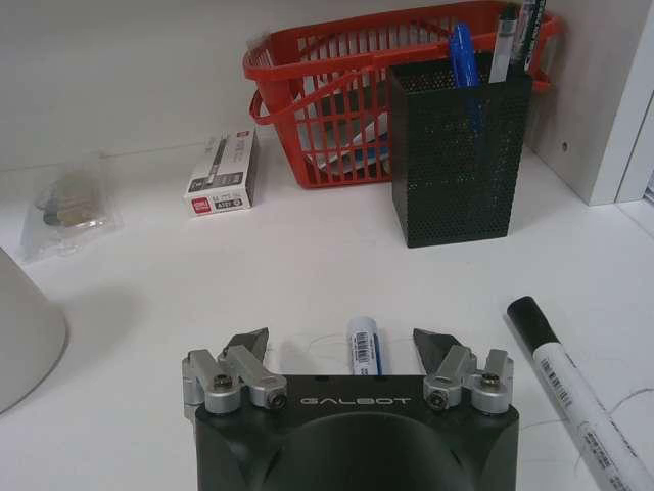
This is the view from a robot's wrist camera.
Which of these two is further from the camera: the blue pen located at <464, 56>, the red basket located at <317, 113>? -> the red basket
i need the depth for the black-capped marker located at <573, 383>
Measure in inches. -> 7.1 inches
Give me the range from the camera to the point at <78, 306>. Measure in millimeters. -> 289 millimeters
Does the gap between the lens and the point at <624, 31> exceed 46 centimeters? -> no
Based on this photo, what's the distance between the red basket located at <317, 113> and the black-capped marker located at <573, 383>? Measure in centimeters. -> 25.0 centimeters
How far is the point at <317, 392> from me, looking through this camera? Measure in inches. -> 5.0 inches
